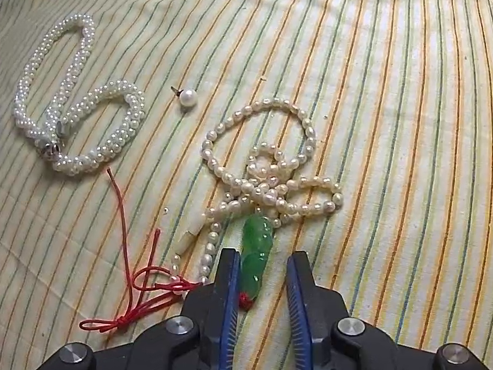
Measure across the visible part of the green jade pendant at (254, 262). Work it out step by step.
True size ≈ 3.4 cm
Edge pixels: (250, 307), (260, 215)
Apparent size = sqrt((260 - 250)^2 + (307 - 215)^2) = 93 px
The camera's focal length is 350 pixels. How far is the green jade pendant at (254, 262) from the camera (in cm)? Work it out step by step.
Depth = focal length * true size / apparent size = 350 * 3.4 / 93 = 12.8 cm
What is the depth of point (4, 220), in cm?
14.5
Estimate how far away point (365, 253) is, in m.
0.119
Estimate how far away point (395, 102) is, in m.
0.144
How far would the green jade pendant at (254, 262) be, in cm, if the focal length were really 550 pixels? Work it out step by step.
Depth = focal length * true size / apparent size = 550 * 3.4 / 93 = 20.1 cm
